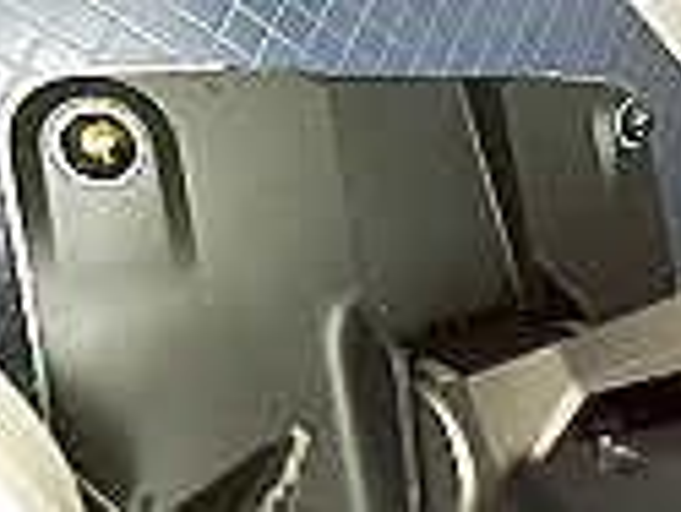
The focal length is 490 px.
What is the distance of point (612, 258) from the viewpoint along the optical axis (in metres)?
0.516

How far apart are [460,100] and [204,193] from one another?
0.965 feet

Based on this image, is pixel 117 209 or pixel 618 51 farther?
pixel 618 51

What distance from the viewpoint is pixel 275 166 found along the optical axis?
0.377 meters

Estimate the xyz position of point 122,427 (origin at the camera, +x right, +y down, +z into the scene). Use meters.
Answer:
(-0.139, 0.110, 0.313)

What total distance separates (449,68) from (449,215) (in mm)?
396

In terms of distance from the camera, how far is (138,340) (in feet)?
1.059

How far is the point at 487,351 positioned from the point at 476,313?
76 millimetres

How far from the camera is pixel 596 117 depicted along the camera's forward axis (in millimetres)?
524

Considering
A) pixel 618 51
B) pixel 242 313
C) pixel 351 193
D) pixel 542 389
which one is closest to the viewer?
pixel 542 389

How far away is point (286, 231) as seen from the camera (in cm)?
37.2

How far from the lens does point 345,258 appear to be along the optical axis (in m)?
0.387

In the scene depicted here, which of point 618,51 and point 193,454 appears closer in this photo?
point 193,454

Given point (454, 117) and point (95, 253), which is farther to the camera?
point (454, 117)

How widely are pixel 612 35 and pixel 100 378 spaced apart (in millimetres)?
1043

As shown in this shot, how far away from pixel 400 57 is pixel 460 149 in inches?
12.01

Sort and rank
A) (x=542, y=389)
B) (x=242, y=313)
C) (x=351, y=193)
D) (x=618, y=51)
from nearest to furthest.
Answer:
(x=542, y=389) < (x=242, y=313) < (x=351, y=193) < (x=618, y=51)

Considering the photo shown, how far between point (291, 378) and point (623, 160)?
44.3 centimetres

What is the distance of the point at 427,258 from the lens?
0.451 metres

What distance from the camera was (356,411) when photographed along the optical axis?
0.369 metres

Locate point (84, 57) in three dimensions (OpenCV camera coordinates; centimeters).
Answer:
(-29.0, -22.6, 56.8)

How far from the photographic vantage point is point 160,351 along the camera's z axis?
32.7 cm

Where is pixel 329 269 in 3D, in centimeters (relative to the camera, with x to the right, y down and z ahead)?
(-0.8, 1.1, 38.1)
